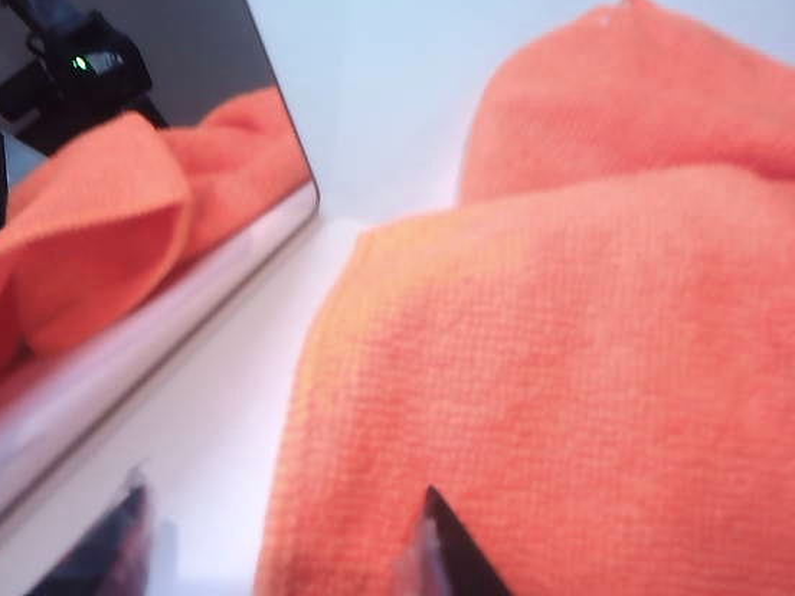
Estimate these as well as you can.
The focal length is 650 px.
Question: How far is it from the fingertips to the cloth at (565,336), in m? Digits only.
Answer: 0.054

